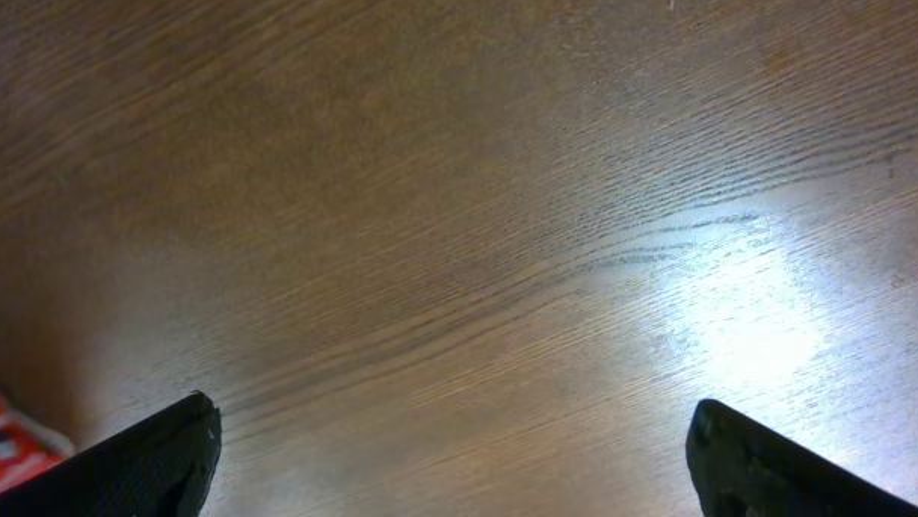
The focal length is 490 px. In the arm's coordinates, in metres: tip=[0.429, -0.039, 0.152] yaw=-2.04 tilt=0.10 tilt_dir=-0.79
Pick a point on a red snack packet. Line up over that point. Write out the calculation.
Red snack packet: at (18, 448)
Going straight down, the gripper lands at: (443, 210)
Error right in the image ≈ -0.238 m
Error up in the image ≈ -0.135 m
Image right, in the arm's axes = (cos(yaw), sin(yaw)) = (cos(-2.04), sin(-2.04)) = (-0.452, -0.892)
Image up, in the arm's axes = (-sin(yaw), cos(yaw)) = (0.892, -0.452)
Move = error right × image right + error up × image up = -0.238 × (-0.452, -0.892) + (-0.135) × (0.892, -0.452) = (-0.013, 0.273) m
Goal = tip + move = (0.429, -0.039) + (-0.013, 0.273) = (0.416, 0.234) m
Length of the move = √((-0.013)² + 0.273²) = 0.273 m
Lined up before moving (within 0.02 m)? 0.273 ≥ 0.02, so no
